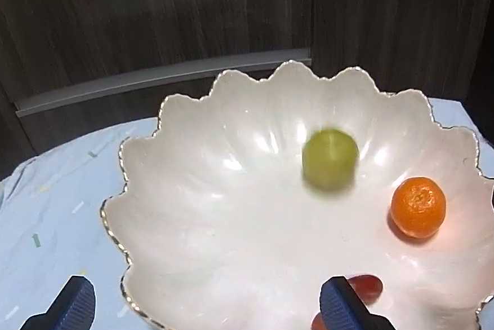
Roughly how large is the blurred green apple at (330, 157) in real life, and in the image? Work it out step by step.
Physical size ~ 5.4 cm
Edge pixels: (330, 127), (330, 193)
Apparent size = 193 - 127 = 66 px
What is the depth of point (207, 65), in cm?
58.6
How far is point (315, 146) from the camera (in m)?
0.268
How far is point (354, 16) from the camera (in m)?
0.529
